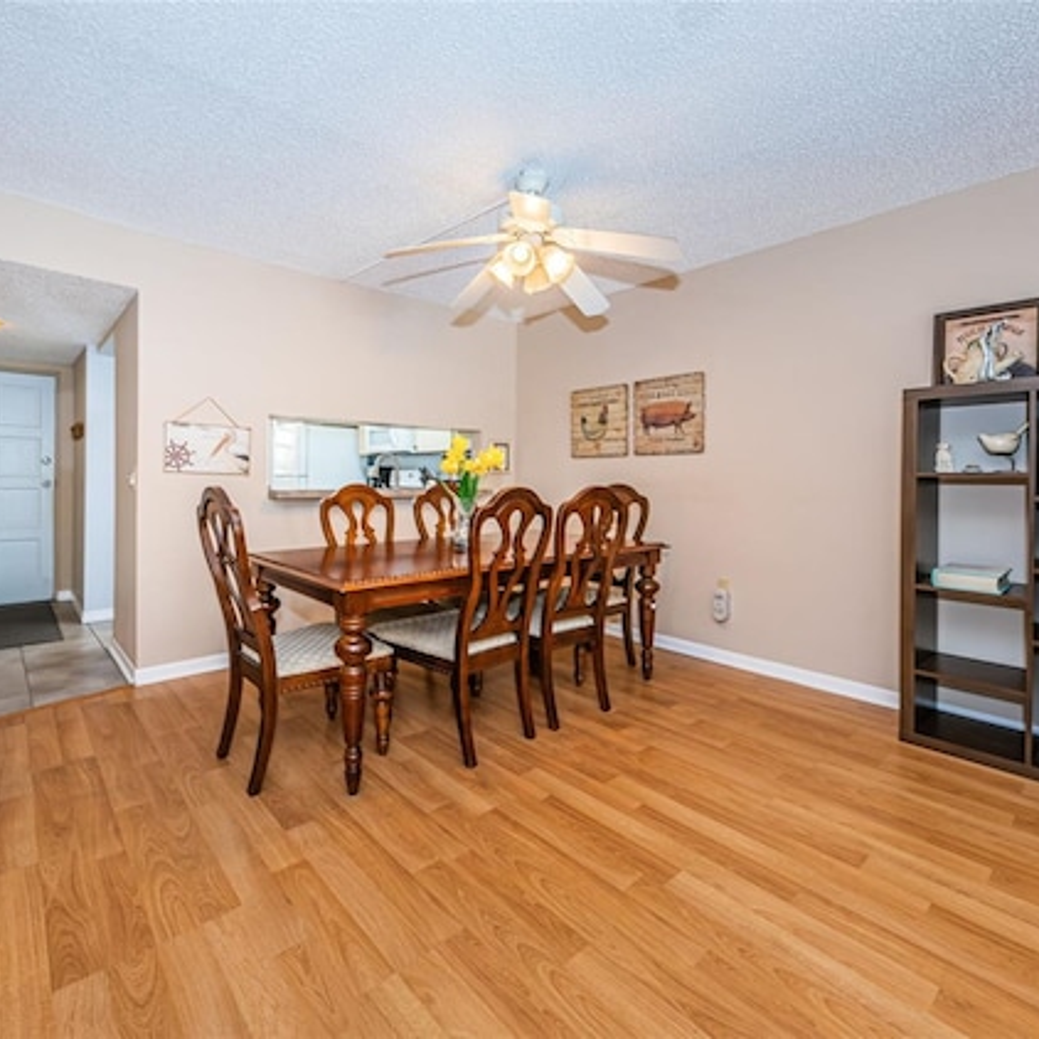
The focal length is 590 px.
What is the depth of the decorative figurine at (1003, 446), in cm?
224.6
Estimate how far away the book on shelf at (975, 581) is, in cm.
228.1
